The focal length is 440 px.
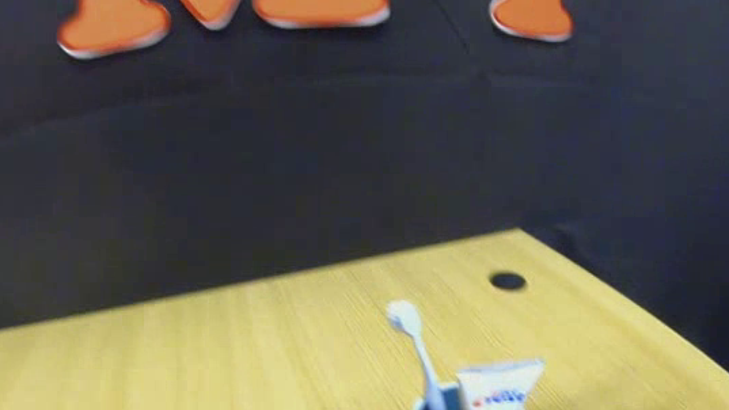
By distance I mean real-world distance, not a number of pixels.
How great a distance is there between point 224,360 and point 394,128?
1.215 feet

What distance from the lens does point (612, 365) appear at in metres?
0.408

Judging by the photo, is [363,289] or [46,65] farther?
[363,289]

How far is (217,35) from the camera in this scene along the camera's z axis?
0.394 m

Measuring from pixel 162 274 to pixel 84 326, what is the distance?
0.429 feet

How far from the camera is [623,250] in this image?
33.49 inches

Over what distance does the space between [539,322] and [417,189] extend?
25.8 cm

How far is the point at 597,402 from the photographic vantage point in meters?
0.354

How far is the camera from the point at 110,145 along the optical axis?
1.281 feet

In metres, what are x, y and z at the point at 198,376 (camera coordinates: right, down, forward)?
(-0.166, 0.196, 0.384)

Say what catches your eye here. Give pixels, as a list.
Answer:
- white toothpaste tube (497, 399)
- white toothbrush (407, 319)

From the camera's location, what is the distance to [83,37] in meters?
0.328

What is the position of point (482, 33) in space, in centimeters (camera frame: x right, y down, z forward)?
(16.2, -26.2, 52.4)

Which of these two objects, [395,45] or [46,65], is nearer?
[46,65]

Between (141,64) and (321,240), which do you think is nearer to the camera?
(141,64)

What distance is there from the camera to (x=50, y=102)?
339mm

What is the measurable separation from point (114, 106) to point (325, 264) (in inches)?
14.12

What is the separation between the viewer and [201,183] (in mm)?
459
